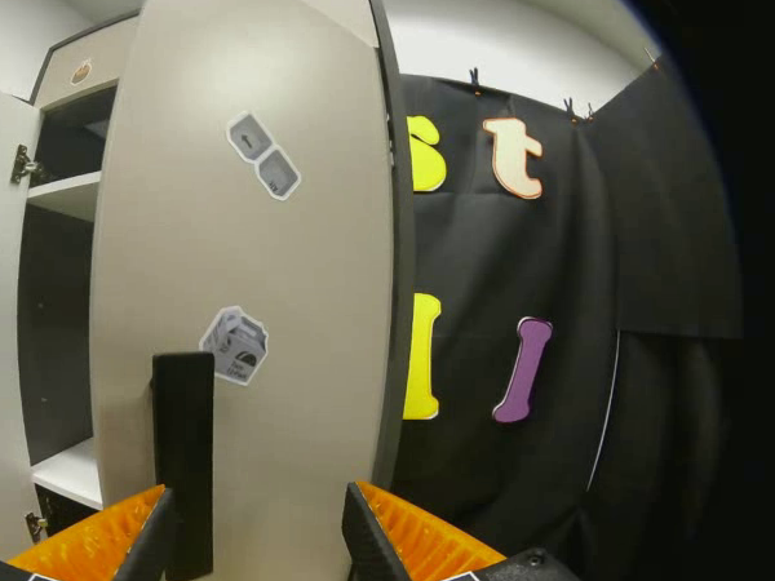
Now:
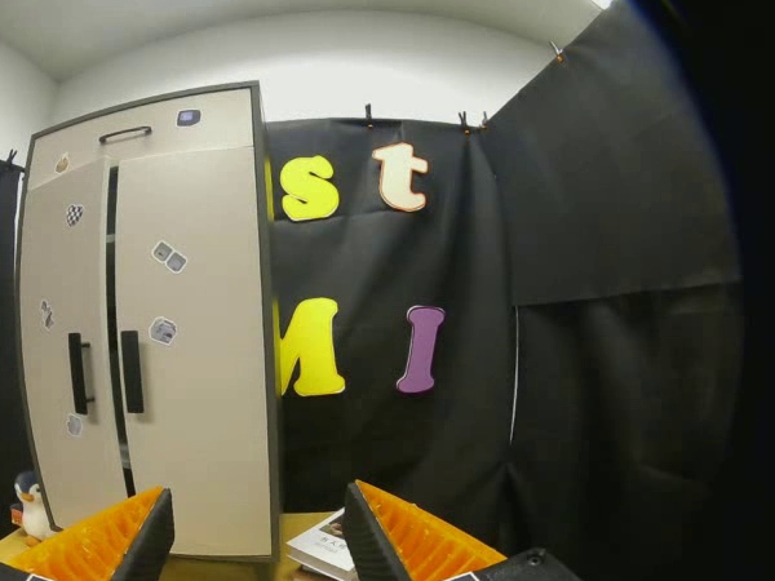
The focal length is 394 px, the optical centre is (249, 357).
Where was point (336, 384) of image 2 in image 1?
[429, 407]
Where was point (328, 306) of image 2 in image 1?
[431, 305]
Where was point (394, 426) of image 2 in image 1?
[479, 461]
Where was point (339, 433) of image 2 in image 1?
[423, 465]
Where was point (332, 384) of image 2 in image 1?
[425, 407]
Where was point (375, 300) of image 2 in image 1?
[484, 303]
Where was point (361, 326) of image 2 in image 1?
[465, 334]
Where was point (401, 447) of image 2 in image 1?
[480, 484]
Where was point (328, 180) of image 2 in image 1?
[434, 146]
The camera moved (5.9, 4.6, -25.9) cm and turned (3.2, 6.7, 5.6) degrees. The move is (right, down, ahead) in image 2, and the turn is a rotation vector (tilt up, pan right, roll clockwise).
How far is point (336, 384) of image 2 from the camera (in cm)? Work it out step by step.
Match in image 1: (429, 407)
Lens distortion: too large to triangulate
Estimated depth ≈ 110.7 cm
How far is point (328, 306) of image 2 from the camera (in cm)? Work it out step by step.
Match in image 1: (431, 305)
Lens distortion: too large to triangulate
Estimated depth ≈ 108.5 cm
